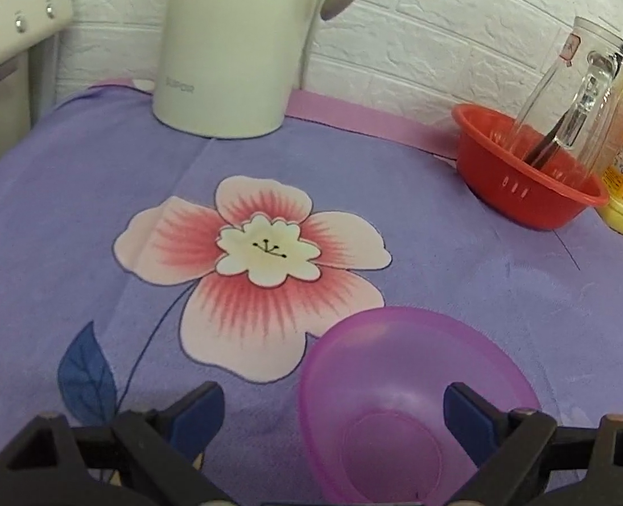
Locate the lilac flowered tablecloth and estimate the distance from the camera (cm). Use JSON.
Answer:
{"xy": [47, 227], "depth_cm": 21.8}

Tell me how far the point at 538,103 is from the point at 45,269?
40.4 centimetres

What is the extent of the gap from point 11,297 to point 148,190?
11.9cm

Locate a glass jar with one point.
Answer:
(582, 96)

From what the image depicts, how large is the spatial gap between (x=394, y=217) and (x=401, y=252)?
0.042m

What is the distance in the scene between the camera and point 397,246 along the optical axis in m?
0.287

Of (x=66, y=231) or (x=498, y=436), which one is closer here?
(x=498, y=436)

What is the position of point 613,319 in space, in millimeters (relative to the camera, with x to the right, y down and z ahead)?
(256, 53, 293)

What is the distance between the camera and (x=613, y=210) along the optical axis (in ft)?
1.462

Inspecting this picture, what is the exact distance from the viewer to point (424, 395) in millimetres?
181

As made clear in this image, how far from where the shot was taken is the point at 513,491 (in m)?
0.060

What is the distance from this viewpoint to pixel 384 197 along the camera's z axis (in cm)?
33.4

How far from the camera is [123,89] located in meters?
0.387

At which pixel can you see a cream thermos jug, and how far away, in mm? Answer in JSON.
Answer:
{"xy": [246, 16], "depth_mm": 289}

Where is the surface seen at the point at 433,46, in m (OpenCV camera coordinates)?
(0.133, -0.237, 0.426)

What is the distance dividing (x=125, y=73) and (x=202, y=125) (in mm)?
188

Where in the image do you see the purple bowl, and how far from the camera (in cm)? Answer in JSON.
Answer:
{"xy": [411, 397], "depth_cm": 18.2}

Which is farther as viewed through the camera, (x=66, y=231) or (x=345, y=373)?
(x=66, y=231)

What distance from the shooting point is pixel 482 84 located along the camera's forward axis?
0.453m

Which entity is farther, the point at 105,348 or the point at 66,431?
the point at 105,348

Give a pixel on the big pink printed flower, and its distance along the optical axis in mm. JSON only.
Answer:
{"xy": [258, 266], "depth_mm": 237}

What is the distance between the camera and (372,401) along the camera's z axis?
0.588 ft

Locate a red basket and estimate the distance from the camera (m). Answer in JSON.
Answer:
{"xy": [531, 175], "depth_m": 0.319}
